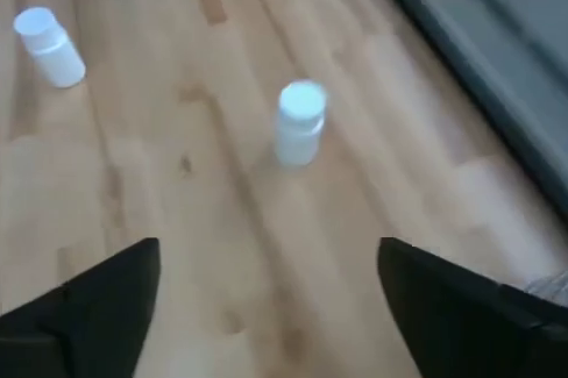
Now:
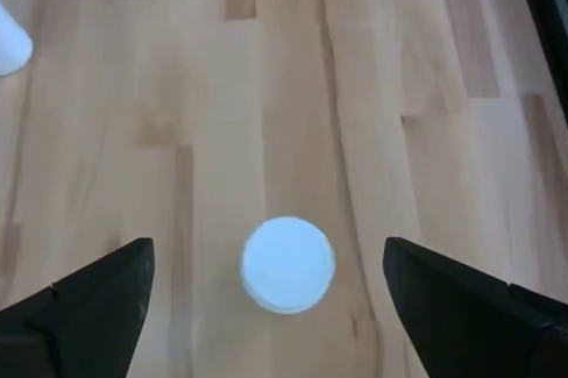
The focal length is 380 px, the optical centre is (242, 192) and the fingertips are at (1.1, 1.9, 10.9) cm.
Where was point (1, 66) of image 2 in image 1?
[68, 80]
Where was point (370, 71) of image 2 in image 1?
[307, 36]
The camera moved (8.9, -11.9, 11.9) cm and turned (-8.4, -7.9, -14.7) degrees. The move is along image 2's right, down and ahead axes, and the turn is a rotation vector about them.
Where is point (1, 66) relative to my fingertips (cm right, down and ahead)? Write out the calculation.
In image 1: (68, 80)
Lens distortion: small
With the camera's turn undone = (68, 80) rotated by (8.4, 7.9, 14.7) degrees = (160, -12)
Parallax in x = 160 − 1 = 159 px
Pixels from centre = 160 − 242 = -82 px
Depth = (focal length × move right − pixels from centre × move ahead) ÷ parallax = (380 × 8.9 − (-82) × 11.9) ÷ 159 = (3382 − (-975.8)) ÷ 159 = 4357.8 ÷ 159 = 27.4 cm
Right of the camera ≈ -17.5 cm
Down from the camera ≈ -9.2 cm
From the fingertips = (right, down, depth) − fingertips = (-17.5, -9.2, 27.4) − (1.1, 1.9, 10.9) = (-18.6, -11.1, 16.5) cm
Between the fingers? no
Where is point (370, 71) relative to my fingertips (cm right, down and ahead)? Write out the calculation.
In image 1: (307, 36)
Lens distortion: small
With the camera's turn undone = (307, 36) rotated by (8.4, 7.9, 14.7) degrees = (419, -10)
Parallax in y = -10 − 71 = -81 px
Pixels from centre = -10 − 192 = -202 px
Depth = (focal length × move down − pixels from centre × move ahead) ÷ parallax = (380 × (-11.9) − (-202) × 11.9) ÷ (-81) = (-4522 − (-2403.8)) ÷ (-81) = -2118.2 ÷ (-81) = 26.2 cm
Right of the camera = (x − centre x) × depth ÷ focal length = (370 − 242) × 26.2 ÷ 380 = 8.8 cm
Down from the camera = (y − centre y) × depth ÷ focal length = (71 − 192) × 26.2 ÷ 380 = -8.3 cm
From the fingertips = (right, down, depth) − fingertips = (8.8, -8.3, 26.2) − (1.1, 1.9, 10.9) = (7.7, -10.2, 15.3) cm
Between the fingers? no
